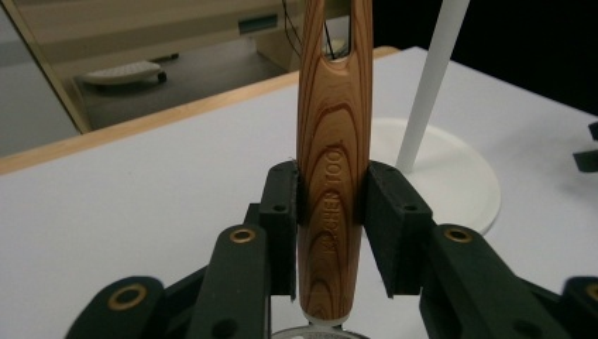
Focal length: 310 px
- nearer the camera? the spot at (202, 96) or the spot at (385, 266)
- The spot at (385, 266).
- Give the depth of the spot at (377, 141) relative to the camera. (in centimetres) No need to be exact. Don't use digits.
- Forty centimetres.
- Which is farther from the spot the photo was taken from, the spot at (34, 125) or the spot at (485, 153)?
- The spot at (34, 125).
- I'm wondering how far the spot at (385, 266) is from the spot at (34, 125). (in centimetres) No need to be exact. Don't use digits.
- One hundred fifty-one centimetres.
